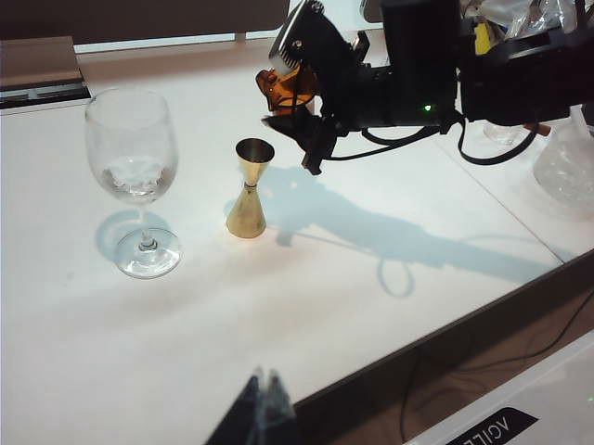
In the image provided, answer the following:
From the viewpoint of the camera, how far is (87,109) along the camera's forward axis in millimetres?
349

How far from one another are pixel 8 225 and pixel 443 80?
0.498m

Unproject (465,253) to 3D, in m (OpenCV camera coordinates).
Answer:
(0.225, 0.042, 0.592)

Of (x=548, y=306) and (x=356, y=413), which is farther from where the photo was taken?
(x=548, y=306)

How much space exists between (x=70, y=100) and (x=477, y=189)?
66.5 centimetres

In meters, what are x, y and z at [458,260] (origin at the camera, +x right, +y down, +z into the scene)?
(0.211, 0.050, 0.581)

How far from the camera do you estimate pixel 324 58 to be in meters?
0.398

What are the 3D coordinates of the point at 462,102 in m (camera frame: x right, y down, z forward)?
(0.135, -0.104, 0.362)

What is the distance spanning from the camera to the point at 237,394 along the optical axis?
414 millimetres

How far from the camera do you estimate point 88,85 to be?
27.42 inches

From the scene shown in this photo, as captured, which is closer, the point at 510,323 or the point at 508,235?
the point at 508,235

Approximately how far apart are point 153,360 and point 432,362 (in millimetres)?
978

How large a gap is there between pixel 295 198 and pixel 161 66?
0.390m

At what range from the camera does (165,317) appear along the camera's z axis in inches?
17.83

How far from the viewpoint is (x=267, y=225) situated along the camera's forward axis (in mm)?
564

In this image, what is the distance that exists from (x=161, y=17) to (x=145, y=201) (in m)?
0.508

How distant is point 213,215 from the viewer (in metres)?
0.559

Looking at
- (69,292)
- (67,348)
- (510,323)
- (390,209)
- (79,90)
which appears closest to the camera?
(67,348)

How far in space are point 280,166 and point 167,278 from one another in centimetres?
25.3

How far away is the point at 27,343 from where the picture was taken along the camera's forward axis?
0.411 meters

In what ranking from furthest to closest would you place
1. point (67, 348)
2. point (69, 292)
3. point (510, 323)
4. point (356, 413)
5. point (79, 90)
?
point (510, 323) > point (356, 413) > point (79, 90) > point (69, 292) > point (67, 348)

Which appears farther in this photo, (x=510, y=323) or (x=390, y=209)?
(x=510, y=323)

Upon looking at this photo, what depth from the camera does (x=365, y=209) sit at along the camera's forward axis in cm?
61.7
